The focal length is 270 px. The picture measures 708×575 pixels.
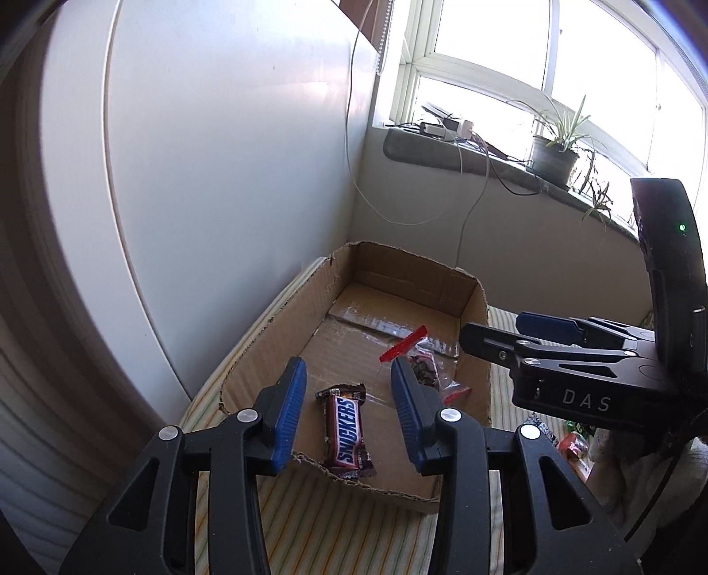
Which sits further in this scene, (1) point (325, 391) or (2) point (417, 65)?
(2) point (417, 65)

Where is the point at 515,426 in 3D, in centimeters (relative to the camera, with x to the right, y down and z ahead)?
(16.9, 13.4, 21.4)

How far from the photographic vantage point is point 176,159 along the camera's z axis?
13.5cm

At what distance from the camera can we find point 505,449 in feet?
0.20

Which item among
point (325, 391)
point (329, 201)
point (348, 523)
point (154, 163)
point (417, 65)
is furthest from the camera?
point (417, 65)

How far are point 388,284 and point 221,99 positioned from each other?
283 millimetres

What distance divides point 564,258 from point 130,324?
2.897ft

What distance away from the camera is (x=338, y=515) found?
143 mm

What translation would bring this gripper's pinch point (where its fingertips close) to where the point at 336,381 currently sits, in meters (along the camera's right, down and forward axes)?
(-0.011, 0.044, 0.106)

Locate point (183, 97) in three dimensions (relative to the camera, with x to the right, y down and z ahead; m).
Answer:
(-0.104, -0.123, 0.114)

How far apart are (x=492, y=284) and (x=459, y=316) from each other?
45.2 cm

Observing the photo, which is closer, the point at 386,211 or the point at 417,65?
the point at 386,211

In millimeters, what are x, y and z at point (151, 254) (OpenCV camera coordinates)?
(-128, -26, 142)

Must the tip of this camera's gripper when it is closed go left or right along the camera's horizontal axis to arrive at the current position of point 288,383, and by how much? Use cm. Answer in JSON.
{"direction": "left", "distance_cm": 2.3}

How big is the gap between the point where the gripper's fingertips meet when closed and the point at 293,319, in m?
0.12

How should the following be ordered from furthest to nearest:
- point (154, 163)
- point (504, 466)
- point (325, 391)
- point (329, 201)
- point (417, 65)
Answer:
1. point (417, 65)
2. point (329, 201)
3. point (325, 391)
4. point (154, 163)
5. point (504, 466)

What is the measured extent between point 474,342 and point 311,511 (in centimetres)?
15.7

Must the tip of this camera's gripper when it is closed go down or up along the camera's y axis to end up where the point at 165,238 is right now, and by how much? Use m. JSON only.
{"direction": "up", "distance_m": 0.072}

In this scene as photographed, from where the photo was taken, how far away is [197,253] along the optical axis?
0.19 metres

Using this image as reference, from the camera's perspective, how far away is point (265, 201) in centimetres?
27.3

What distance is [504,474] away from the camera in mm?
58

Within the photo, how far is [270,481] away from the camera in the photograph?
15.6cm

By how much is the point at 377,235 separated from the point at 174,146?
2.073 feet

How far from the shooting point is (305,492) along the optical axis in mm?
154

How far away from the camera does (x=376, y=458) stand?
181 mm

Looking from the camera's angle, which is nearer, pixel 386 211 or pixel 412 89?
pixel 386 211

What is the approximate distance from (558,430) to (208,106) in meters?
0.44
